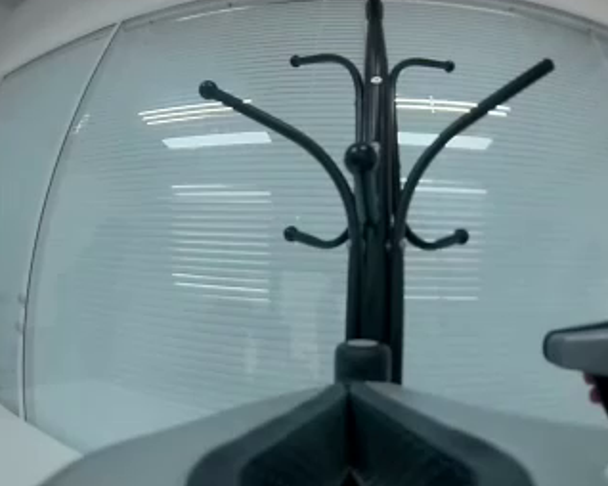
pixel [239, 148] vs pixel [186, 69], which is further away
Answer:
Pixel [186, 69].
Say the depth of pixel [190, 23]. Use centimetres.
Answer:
113.2 centimeters.
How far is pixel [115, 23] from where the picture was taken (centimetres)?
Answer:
127.8 centimeters.
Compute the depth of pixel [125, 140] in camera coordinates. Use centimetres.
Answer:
102.0 centimeters.
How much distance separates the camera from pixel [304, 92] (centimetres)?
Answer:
91.5 centimeters.
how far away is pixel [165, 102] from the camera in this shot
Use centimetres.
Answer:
102.8 centimeters.
